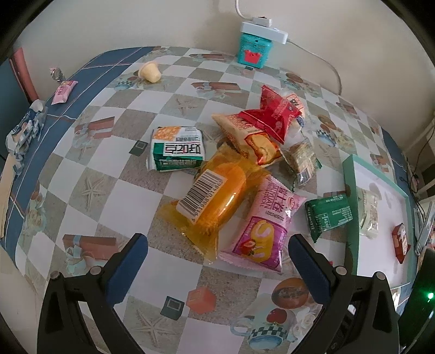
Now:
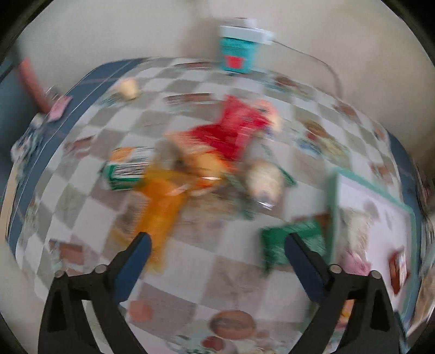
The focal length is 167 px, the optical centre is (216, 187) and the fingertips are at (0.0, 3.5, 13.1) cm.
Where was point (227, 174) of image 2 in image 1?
[281, 153]
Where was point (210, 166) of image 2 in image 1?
[264, 146]
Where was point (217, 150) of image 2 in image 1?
[266, 132]
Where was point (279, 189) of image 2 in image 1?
[313, 169]
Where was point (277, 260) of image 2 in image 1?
[324, 228]
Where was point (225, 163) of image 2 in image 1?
[274, 144]
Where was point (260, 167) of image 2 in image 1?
[304, 148]
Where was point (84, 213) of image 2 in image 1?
[116, 199]
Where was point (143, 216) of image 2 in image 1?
[214, 194]
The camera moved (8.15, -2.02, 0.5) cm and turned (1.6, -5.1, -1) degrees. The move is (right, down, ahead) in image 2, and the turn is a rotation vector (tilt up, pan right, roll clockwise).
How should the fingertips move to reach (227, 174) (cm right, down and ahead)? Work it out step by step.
Same point in image 1: (281, 153)
Lens distortion: small
Corrected for the turn = (281, 153) rotated by (-1.6, 5.1, 1) degrees = (299, 158)
Parallax in x = 299 - 227 = 72 px
Pixels from centre = 299 - 216 = 83 px
Depth = (focal length * move right - pixels from centre * move ahead) / parallax = (167 * 8.15 - 83 * 0.5) / 72 = (1361.05 - 41.5) / 72 = 1319.55 / 72 = 18.3 cm
Right of the camera = (x - centre x) * depth / focal length = (227 - 216) * 18.3 / 167 = 1.2 cm
Down from the camera = (y - centre y) * depth / focal length = (174 - 187) * 18.3 / 167 = -1.4 cm
Offset = (right, down, depth) - fingertips = (1.2, -1.4, 18.3) - (0.0, 3.5, 13.1) = (1.2, -4.9, 5.2) cm
Is that point where the fingertips would close? no
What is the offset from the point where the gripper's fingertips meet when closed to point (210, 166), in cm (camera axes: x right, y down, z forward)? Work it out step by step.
Same point in image 1: (264, 146)
Lens distortion: small
Corrected for the turn = (264, 146) rotated by (-1.6, 5.1, 1) degrees = (281, 151)
Parallax in x = 281 - 210 = 71 px
Pixels from centre = 281 - 216 = 65 px
Depth = (focal length * move right - pixels from centre * move ahead) / parallax = (167 * 8.15 - 65 * 0.5) / 71 = (1361.05 - 32.5) / 71 = 1328.55 / 71 = 18.7 cm
Right of the camera = (x - centre x) * depth / focal length = (210 - 216) * 18.7 / 167 = -0.7 cm
Down from the camera = (y - centre y) * depth / focal length = (166 - 187) * 18.7 / 167 = -2.4 cm
Offset = (right, down, depth) - fingertips = (-0.7, -2.4, 18.7) - (0.0, 3.5, 13.1) = (-0.7, -5.9, 5.6) cm
Is that point where the fingertips would close? no
